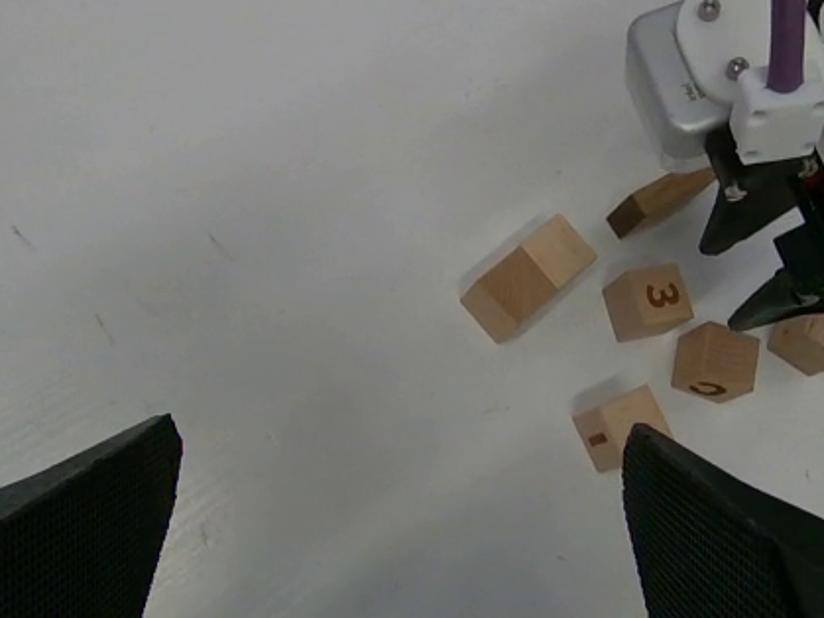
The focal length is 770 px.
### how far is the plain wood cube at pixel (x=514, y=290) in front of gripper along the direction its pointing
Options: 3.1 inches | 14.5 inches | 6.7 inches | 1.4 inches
6.7 inches

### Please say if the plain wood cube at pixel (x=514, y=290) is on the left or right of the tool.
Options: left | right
right

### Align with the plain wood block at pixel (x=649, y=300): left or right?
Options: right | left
right

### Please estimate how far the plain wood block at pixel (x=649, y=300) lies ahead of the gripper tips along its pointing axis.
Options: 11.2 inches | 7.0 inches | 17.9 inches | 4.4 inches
7.0 inches

